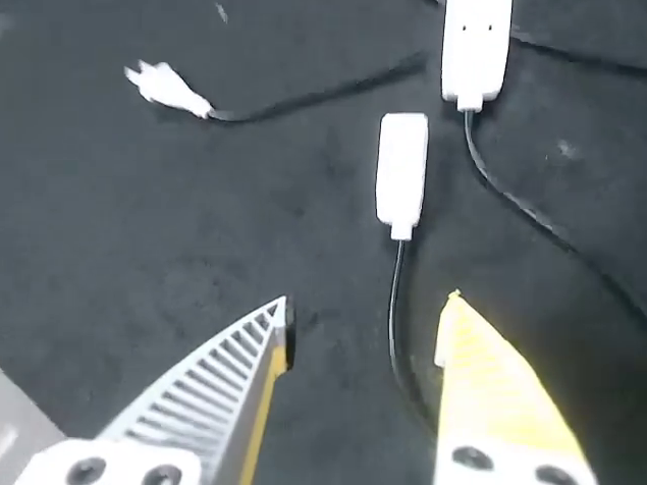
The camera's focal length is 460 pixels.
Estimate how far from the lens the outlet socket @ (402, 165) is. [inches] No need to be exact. Estimated at 8 inches.
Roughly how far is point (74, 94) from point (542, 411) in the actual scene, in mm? Around 299 millimetres.
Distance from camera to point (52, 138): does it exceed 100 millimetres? Yes
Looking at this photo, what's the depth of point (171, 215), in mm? Somewhere near 256 millimetres.
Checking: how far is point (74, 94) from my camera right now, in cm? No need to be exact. The depth is 28 centimetres.
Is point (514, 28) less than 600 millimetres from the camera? Yes
